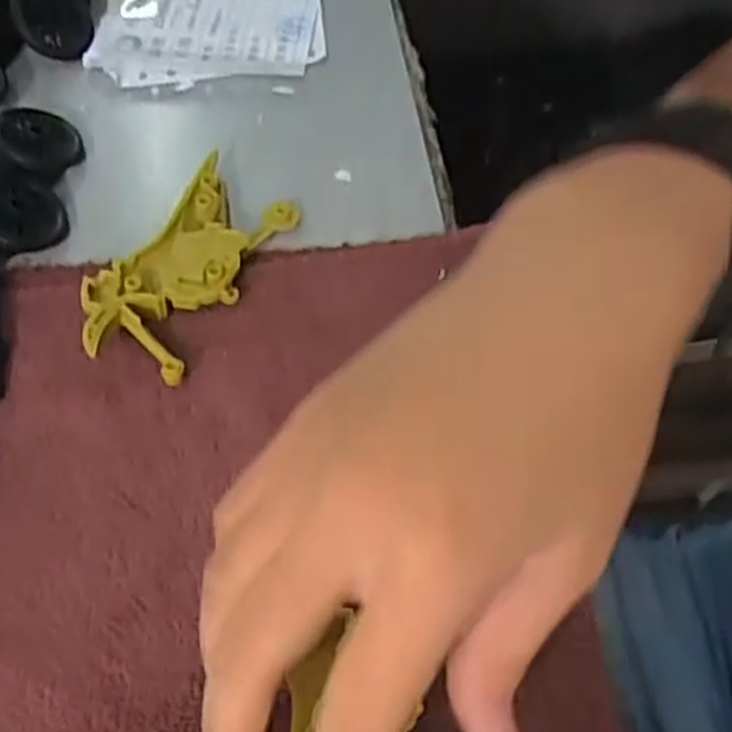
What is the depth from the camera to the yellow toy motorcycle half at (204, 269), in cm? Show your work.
Edges: (222, 179), (88, 357)
Actual size across the line of sight ≈ 8.5 cm
Size in the image = √((222 − 88)² + (357 − 179)²) = 223 px
Focal length ≈ 850 px
Distance from the camera = focal length × actual size ÷ size in the image = 850 × 8.5 ÷ 223 = 32.4 cm
